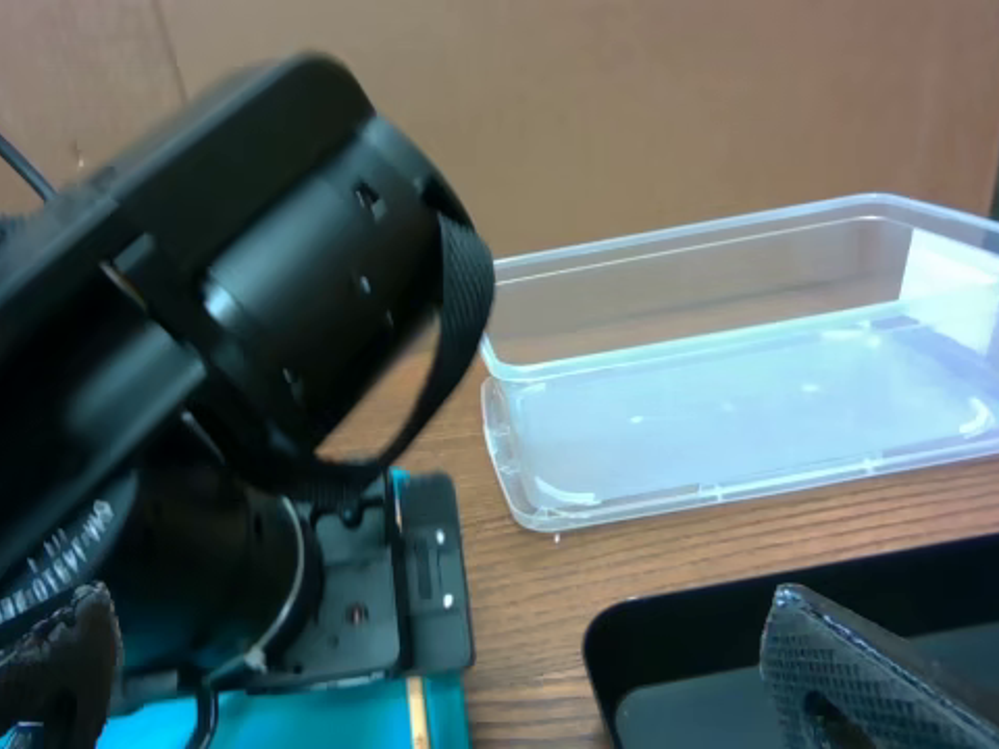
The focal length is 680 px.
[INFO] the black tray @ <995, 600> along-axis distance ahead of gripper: 0.143m
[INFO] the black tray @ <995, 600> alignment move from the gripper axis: right 0.231m / down 0.130m
